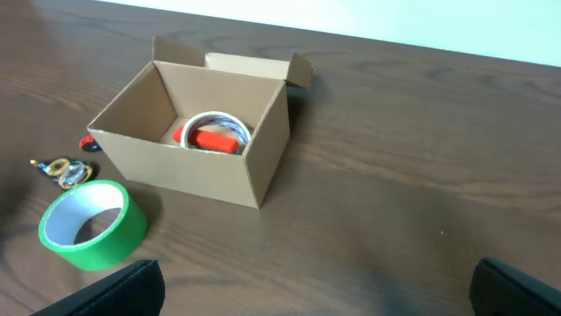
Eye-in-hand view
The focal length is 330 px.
Input: If the camera were level and pointing due north, would the green tape roll be toward the west or east?
Output: west
Input: Which direction, right or left, would a camera pan that heads toward the green tape roll?
Output: left
Input: If this photo were rotated 90 degrees clockwise, would the box at (x=194, y=81) end up nearer the bottom or top?
Output: top
